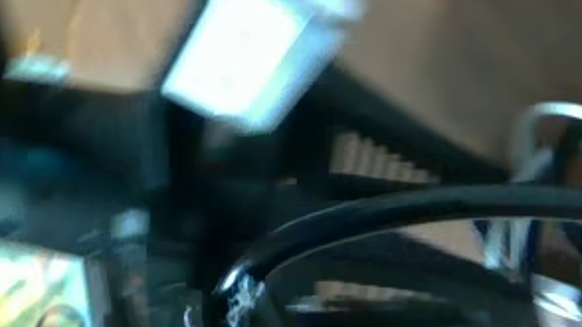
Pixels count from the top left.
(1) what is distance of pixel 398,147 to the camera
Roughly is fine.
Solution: 20 centimetres
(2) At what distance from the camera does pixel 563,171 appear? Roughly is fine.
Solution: 21 centimetres
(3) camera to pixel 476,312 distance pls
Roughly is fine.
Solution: 18 centimetres
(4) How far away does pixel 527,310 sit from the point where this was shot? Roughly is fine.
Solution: 18 centimetres
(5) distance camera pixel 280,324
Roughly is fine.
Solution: 8 centimetres
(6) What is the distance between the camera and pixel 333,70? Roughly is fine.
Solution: 20 centimetres
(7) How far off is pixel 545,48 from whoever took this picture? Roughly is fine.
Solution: 22 centimetres
